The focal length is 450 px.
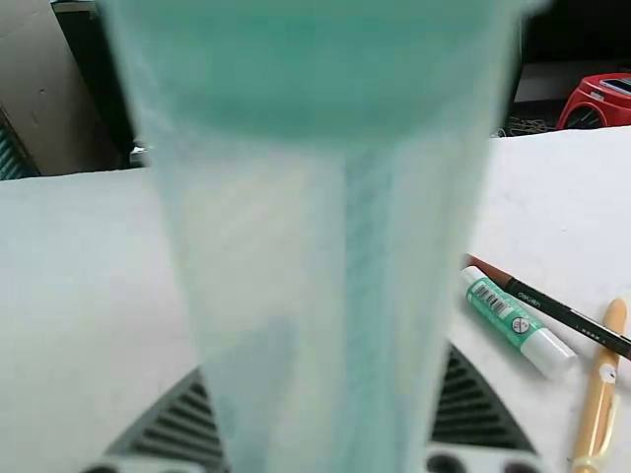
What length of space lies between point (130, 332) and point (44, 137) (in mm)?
705

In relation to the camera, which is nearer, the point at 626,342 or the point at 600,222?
the point at 626,342

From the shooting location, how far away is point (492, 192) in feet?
1.13

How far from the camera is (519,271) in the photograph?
28.7cm

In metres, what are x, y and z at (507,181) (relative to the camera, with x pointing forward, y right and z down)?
(0.357, 0.159, -0.040)

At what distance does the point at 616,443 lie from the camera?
0.662ft

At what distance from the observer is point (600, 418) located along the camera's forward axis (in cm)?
20.7

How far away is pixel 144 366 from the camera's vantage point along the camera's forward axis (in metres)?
0.23

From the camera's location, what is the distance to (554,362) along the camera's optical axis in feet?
0.73

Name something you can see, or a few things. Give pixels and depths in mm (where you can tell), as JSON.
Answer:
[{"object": "yellow pen", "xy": [600, 384], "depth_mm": 218}, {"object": "dark pen", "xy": [552, 311], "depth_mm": 251}, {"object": "teal pouch", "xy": [325, 196]}, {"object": "glue stick", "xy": [513, 319], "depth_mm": 241}]

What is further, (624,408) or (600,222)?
(600,222)

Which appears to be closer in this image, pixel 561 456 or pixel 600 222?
pixel 561 456

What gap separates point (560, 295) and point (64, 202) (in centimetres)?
33.6

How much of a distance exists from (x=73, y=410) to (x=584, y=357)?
258 mm

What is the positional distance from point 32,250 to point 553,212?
0.36 metres

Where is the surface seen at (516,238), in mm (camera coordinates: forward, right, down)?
(309, 144, 5)

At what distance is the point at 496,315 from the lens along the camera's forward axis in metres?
0.25

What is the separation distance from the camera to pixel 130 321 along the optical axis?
250mm
